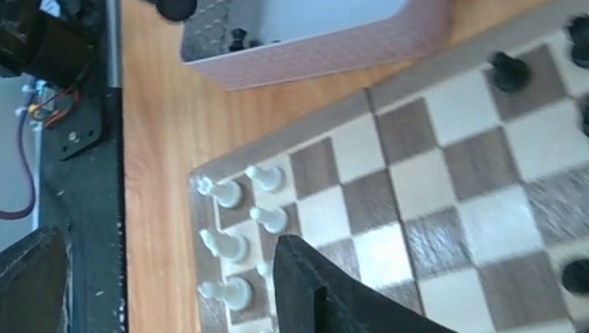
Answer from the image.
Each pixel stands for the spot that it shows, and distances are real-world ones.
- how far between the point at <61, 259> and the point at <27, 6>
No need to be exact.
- about 40 cm
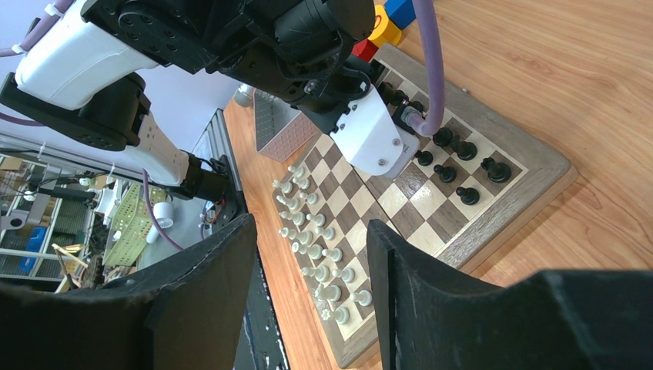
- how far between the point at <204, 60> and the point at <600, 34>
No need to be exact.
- about 32 cm
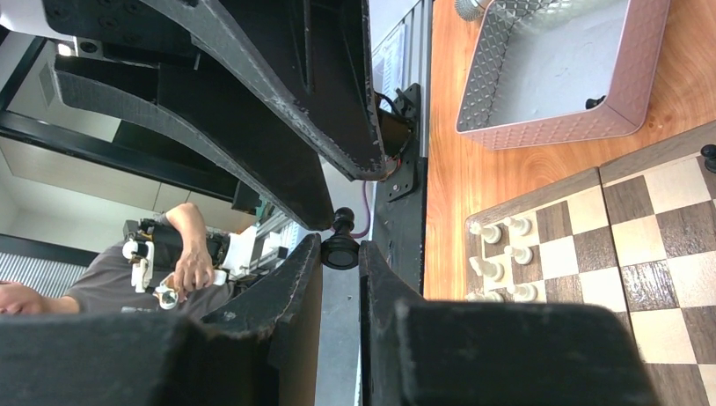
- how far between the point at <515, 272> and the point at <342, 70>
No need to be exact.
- about 27 cm
